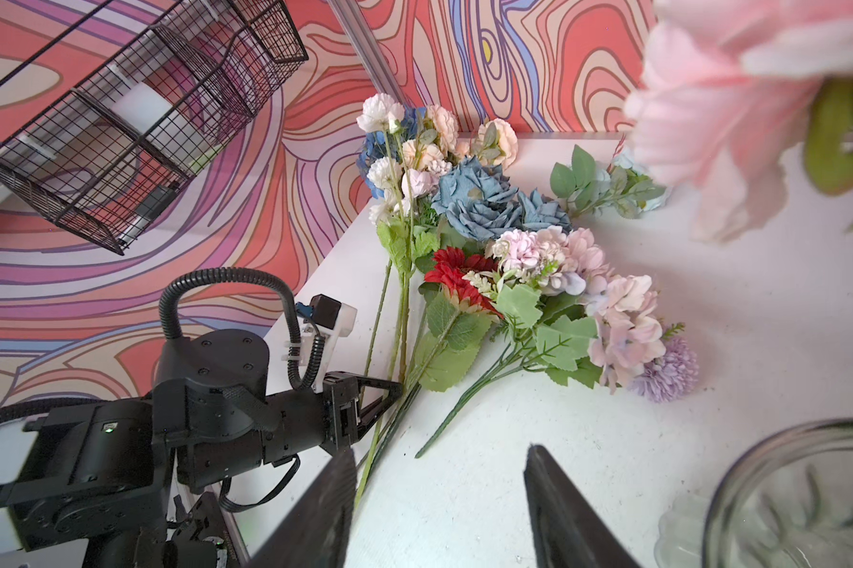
Q1. If the camera moved only as far as the vase at x=794, y=495 is away, would it still fall short of the pink bloom at x=719, y=120?
A1. no

Q2. In a right-to-left scan of the image, is the pink bloom at x=719, y=120 met before or after the midpoint?
A2. before

Q3. If you stood in front of the camera facing into its lens, which hand would be on the side of the pink bloom at x=719, y=120: right or left?
A3. left

